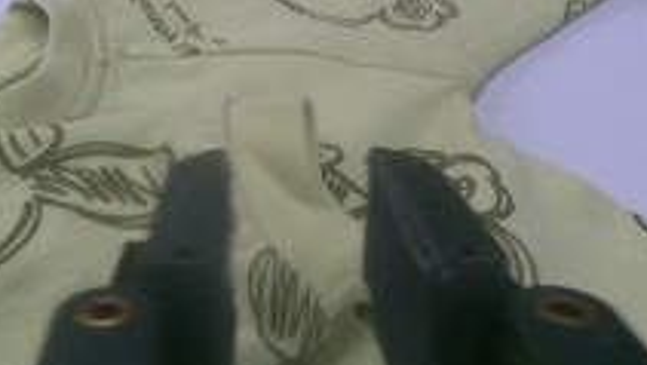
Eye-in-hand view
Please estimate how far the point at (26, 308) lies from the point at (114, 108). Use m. Around 0.072 m.
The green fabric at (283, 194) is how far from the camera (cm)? Around 15.3 cm.
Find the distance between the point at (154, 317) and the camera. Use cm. Around 7.1 cm.
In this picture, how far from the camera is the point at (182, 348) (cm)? Around 7.6 cm.
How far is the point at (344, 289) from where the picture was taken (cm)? Around 14.0 cm.
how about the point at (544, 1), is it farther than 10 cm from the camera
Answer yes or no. Yes.
